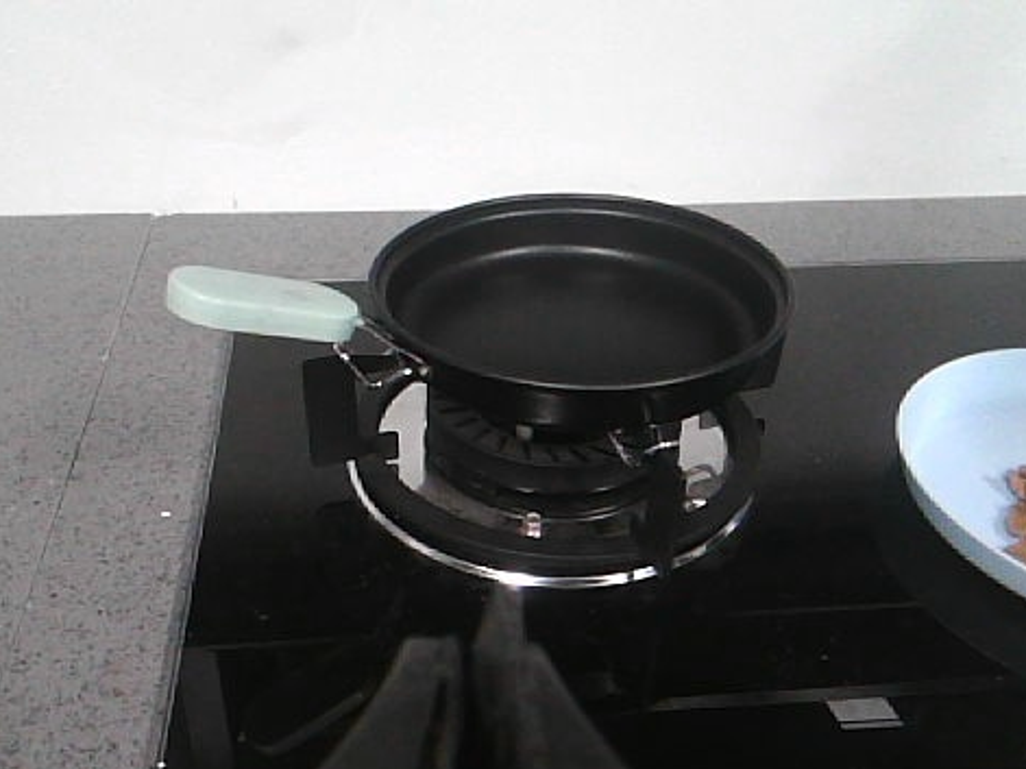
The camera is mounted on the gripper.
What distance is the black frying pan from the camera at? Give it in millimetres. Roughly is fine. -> 462
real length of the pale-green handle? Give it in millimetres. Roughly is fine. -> 63
